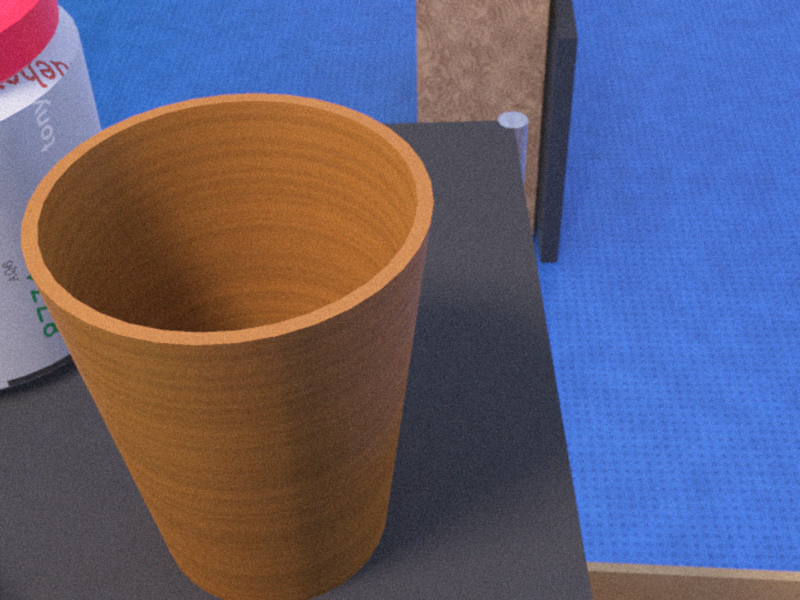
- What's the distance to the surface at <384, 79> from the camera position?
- 300.1 centimetres
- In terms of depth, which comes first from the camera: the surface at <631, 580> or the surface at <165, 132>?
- the surface at <165, 132>
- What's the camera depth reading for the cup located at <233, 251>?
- 26.7 centimetres
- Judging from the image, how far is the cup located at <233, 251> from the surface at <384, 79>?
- 279.3 centimetres
